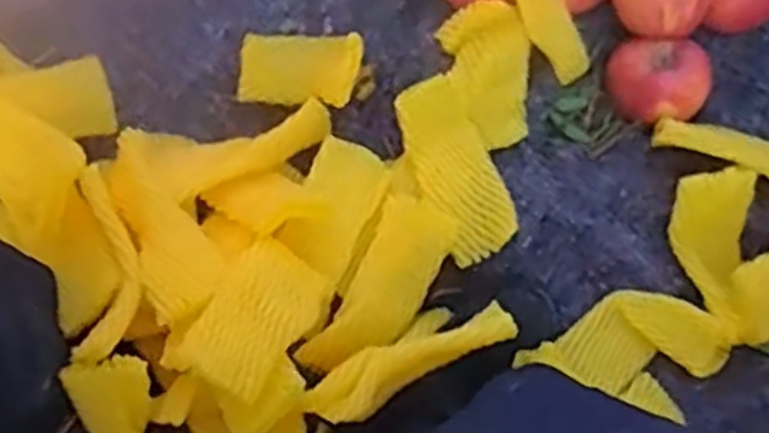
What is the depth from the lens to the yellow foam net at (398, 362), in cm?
71.3
